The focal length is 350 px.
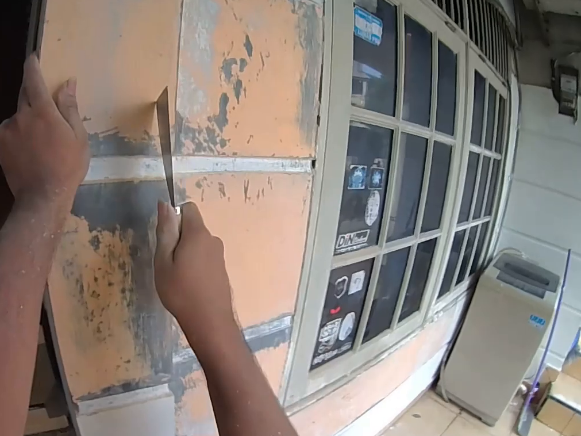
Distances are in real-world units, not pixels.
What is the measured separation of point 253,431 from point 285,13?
607 mm

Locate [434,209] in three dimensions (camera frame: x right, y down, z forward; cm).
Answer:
(51.4, -3.3, 117.9)

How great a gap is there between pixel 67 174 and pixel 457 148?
4.174ft

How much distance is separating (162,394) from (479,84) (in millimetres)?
1563

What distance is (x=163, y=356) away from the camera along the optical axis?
17.58 inches

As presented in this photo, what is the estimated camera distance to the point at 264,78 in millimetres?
537

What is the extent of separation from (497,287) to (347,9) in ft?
5.155

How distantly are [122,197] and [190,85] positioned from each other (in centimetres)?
19.4

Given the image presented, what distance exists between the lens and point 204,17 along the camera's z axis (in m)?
0.438

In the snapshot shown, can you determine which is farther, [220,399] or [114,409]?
[114,409]

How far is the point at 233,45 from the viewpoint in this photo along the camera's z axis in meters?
0.482

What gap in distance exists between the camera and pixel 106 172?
0.345 m

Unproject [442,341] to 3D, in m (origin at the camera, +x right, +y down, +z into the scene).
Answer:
(0.896, 0.676, 1.794)

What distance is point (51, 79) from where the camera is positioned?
0.897 feet

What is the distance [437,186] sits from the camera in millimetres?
1172

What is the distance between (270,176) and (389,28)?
561 millimetres

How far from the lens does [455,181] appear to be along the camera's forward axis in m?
1.242

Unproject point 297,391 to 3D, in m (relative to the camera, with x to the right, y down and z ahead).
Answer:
(0.035, 0.462, 0.871)

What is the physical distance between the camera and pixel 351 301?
94.0 cm
